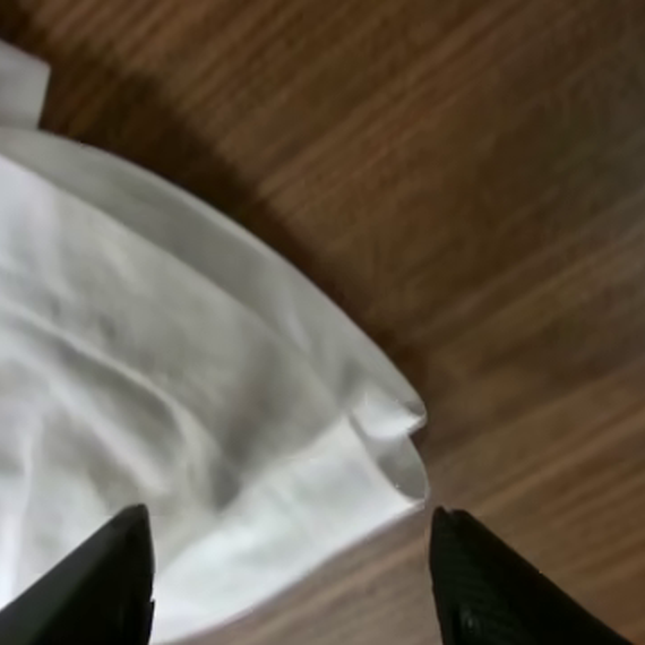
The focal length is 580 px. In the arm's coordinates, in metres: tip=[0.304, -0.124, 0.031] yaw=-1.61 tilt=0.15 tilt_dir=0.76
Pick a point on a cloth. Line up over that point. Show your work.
Cloth: pixel (391, 447)
Where the gripper would land: (321, 434)
Gap right in the picture ≈ 0.016 m
Gap up in the picture ≈ -0.004 m
Picture right, in the arm's axes = (cos(yaw), sin(yaw)) = (cos(-1.61), sin(-1.61)) = (-0.039, -0.999)
Picture up, in the arm's axes = (-sin(yaw), cos(yaw)) = (0.999, -0.039)
Move = gap right × picture right + gap up × picture up = 0.016 × (-0.039, -0.999) + (-0.004) × (0.999, -0.039) = (-0.005, -0.016) m
Goal = tip + move = (0.304, -0.124) + (-0.005, -0.016) = (0.299, -0.140) m
Length of the move = √((-0.005)² + (-0.016)²) = 0.017 m
Lined up to begin with (within 0.02 m)? 0.017 < 0.02, so yes
